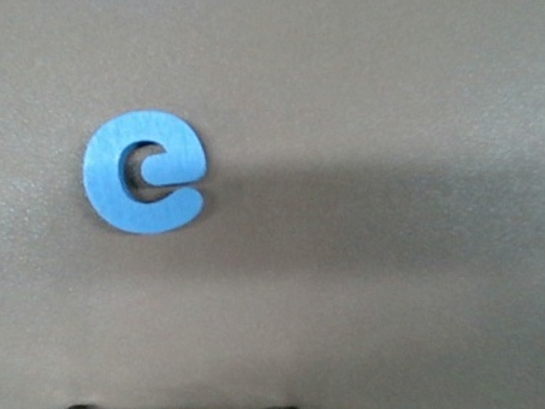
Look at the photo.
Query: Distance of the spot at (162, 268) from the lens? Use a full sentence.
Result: Along the camera's viewing axis, the spot at (162, 268) is 14.7 cm out.
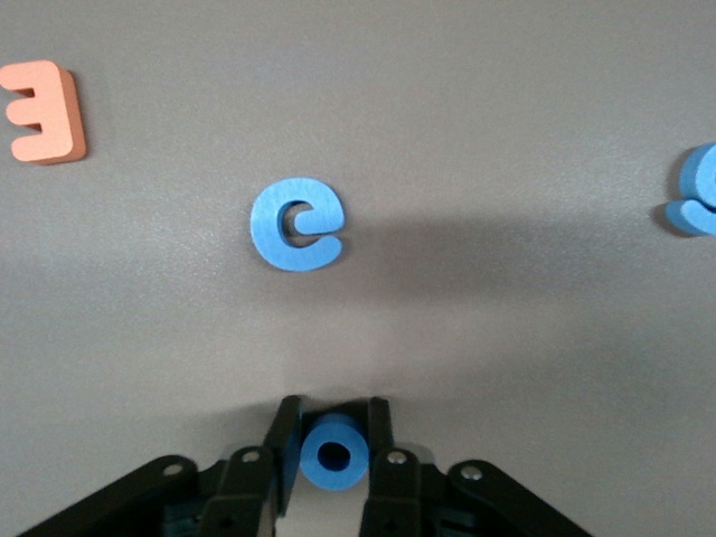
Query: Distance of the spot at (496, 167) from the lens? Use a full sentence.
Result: Along the camera's viewing axis, the spot at (496, 167) is 15.2 cm out.
